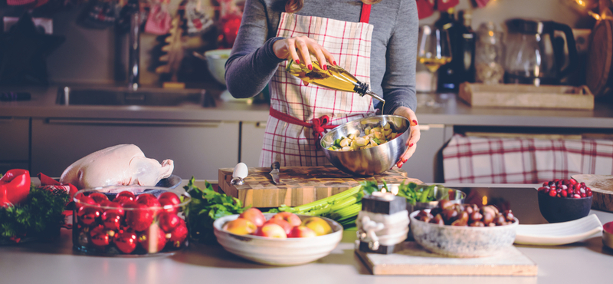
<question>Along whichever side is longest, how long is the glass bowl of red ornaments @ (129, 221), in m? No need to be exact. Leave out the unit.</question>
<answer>0.2</answer>
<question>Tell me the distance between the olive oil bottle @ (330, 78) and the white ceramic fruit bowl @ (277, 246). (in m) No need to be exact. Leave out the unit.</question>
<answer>0.7</answer>
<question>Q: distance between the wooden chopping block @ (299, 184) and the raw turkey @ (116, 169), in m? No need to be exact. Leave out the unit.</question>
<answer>0.5</answer>
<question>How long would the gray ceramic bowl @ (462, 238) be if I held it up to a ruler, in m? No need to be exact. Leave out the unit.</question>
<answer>0.2</answer>
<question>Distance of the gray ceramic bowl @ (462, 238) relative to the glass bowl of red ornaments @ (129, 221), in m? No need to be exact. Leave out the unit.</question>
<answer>0.7</answer>
